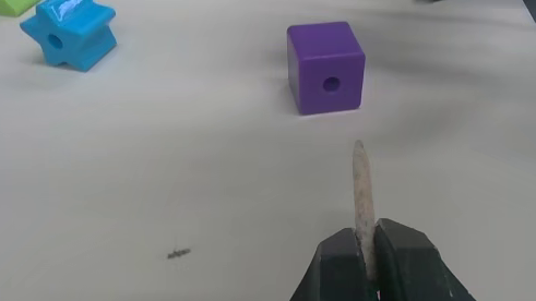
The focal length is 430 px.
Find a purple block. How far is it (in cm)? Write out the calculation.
Pixel: (325, 67)
Edges: (323, 22), (330, 112)
Apparent size = √((330 − 323)² + (112 − 22)²) = 90 px
True size ≈ 3.9 cm
Depth = focal length × true size ÷ apparent size = 430 × 3.9 ÷ 90 = 18.6 cm
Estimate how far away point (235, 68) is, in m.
0.214
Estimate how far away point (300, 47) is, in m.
0.176
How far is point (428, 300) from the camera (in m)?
0.068
